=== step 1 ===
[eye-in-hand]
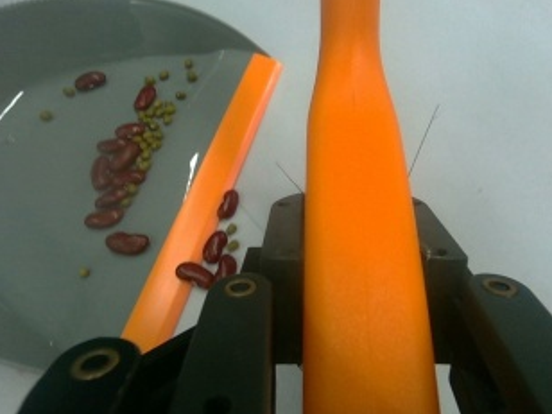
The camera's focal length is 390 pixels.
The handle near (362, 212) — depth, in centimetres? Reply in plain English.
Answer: Somewhere near 7.9 centimetres.
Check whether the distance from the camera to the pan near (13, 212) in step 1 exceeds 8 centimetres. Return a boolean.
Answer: True
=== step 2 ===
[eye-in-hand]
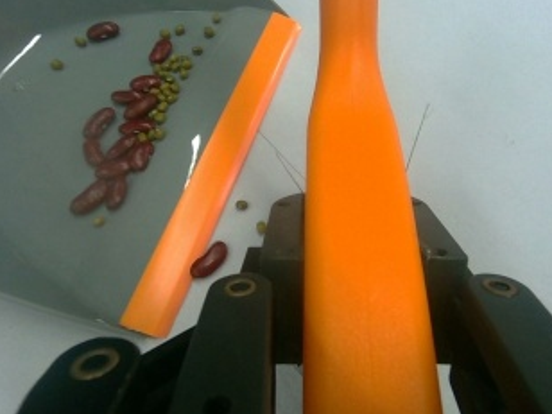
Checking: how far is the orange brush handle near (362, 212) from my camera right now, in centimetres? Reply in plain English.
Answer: I'd say 8.1 centimetres.
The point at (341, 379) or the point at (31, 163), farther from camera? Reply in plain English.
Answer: That's the point at (31, 163).
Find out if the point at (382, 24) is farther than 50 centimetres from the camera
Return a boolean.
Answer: False
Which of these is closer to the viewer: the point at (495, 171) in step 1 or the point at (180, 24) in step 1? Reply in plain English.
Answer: The point at (495, 171) in step 1 is nearer.
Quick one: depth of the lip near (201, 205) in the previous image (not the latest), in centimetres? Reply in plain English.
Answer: 18.3 centimetres from the camera.
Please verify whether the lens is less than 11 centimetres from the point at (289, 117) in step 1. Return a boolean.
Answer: False
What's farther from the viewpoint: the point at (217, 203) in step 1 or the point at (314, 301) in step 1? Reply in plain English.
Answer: It's the point at (217, 203) in step 1.
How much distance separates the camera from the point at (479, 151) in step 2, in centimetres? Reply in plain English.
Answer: Estimated at 17.0 centimetres.
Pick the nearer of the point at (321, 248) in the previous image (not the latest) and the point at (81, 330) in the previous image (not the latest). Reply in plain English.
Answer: Going with the point at (321, 248) in the previous image (not the latest).
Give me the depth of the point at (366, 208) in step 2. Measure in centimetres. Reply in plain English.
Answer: Roughly 8.1 centimetres.
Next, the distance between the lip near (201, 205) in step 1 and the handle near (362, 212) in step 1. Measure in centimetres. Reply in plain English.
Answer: Somewhere around 11.6 centimetres.
